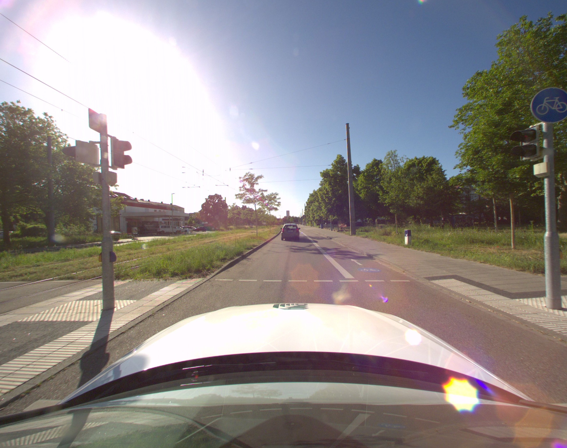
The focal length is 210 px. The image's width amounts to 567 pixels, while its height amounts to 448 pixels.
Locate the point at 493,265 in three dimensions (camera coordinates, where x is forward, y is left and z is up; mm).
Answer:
(6488, -6296, -1279)

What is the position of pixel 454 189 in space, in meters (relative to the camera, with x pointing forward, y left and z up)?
(20.02, -15.78, 3.08)

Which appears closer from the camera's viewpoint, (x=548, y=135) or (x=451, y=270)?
(x=548, y=135)

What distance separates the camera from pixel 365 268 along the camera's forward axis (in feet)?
24.0

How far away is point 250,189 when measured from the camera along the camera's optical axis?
60.5ft

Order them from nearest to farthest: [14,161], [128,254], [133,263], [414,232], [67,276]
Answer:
1. [67,276]
2. [133,263]
3. [128,254]
4. [414,232]
5. [14,161]

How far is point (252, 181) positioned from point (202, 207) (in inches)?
2330

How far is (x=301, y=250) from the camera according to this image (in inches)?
487

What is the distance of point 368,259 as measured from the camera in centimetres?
932

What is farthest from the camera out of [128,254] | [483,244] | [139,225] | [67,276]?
[139,225]

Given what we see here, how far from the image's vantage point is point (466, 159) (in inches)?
353

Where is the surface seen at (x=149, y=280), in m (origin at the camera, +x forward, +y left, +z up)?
(5.97, 3.87, -1.61)

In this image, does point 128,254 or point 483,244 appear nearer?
point 483,244

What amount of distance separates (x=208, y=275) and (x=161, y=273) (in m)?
1.57

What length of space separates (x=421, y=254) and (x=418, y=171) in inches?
1284

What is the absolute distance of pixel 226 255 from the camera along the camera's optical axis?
947 cm

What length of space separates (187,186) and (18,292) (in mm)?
18434

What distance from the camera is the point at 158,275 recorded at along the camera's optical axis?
643cm

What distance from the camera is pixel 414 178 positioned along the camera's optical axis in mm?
29701

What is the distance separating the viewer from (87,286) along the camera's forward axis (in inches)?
218

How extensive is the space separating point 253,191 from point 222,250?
8981 millimetres

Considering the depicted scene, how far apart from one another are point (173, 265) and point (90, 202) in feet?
110

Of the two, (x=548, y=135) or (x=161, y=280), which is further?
(x=161, y=280)
